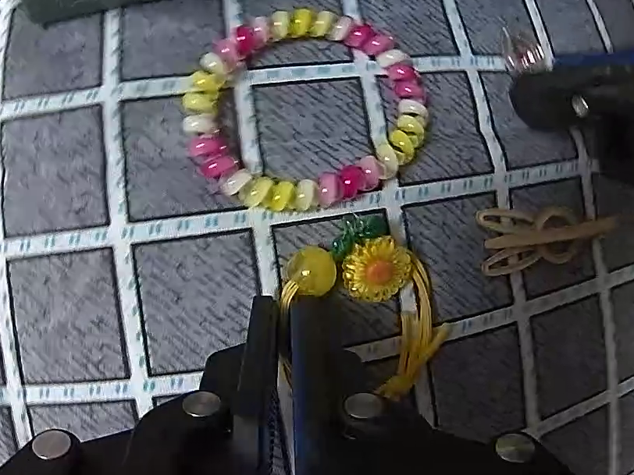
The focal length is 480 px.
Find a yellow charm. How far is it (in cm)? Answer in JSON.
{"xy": [312, 271], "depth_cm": 13.3}
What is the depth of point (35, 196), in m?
0.132
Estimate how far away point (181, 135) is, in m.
0.142
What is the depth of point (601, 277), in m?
0.152
